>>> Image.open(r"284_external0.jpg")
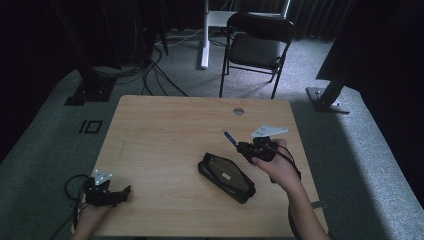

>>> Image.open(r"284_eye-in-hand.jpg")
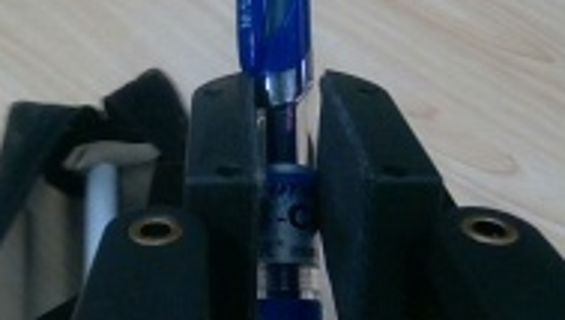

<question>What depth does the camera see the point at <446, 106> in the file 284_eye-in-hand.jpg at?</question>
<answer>12.1 in.</answer>
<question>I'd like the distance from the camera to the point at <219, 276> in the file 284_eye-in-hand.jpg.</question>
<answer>3.2 in.</answer>
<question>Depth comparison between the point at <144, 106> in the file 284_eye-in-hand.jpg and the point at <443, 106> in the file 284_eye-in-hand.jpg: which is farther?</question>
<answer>The point at <443, 106> in the file 284_eye-in-hand.jpg.</answer>
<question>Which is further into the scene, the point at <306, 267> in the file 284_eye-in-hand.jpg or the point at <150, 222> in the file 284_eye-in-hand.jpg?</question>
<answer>The point at <306, 267> in the file 284_eye-in-hand.jpg.</answer>
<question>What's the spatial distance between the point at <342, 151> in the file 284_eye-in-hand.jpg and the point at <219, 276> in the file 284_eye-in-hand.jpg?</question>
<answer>0.9 in.</answer>
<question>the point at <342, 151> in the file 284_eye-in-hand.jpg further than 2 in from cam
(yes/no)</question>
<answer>Yes.</answer>
